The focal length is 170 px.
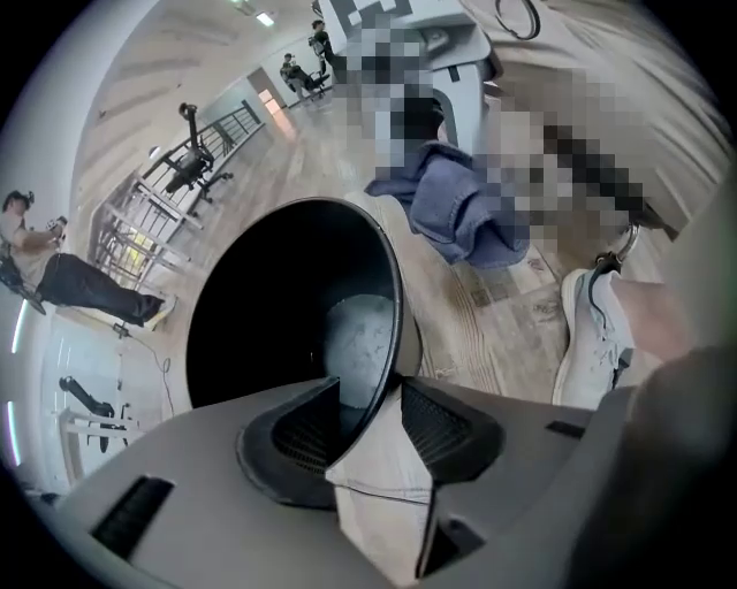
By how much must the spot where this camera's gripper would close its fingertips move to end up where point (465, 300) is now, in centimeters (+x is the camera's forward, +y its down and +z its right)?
(19.4, -4.1, 17.3)

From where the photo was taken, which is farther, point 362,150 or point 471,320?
point 362,150

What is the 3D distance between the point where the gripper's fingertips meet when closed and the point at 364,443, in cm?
27.2

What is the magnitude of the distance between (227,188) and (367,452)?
7.259 ft

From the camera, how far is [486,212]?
0.259 ft

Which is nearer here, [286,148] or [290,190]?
[290,190]

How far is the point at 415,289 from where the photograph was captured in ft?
1.130

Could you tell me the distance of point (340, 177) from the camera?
60.3 cm

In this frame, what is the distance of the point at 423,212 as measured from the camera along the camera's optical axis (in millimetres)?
118

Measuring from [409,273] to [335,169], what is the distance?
2.002 feet

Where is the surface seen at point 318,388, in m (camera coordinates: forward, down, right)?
(0.079, 0.047, -0.026)

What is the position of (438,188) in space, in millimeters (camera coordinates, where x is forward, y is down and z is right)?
(98, -69, 44)

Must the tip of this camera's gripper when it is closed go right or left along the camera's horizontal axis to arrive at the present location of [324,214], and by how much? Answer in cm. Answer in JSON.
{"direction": "left", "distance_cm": 4.6}

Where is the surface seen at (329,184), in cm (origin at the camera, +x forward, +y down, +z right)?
(60.3, -42.9, -15.5)

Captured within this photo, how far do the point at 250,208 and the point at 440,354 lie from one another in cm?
109.5

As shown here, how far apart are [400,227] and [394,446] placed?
0.471m

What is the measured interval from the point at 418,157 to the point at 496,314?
0.978 ft

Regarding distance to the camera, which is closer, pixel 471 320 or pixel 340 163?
pixel 471 320

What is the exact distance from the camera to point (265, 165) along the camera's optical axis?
3.552 ft

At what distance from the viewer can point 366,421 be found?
0.075 m

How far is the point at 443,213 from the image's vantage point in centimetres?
10.5

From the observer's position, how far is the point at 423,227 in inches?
5.06

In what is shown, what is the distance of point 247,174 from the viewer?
1.194m

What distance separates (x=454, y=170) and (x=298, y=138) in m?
1.750

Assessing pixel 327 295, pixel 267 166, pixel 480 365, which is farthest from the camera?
pixel 267 166

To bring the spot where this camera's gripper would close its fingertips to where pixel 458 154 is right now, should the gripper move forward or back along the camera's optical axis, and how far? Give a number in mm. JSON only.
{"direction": "back", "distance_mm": 25}

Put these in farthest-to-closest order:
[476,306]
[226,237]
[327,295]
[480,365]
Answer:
[226,237]
[476,306]
[480,365]
[327,295]
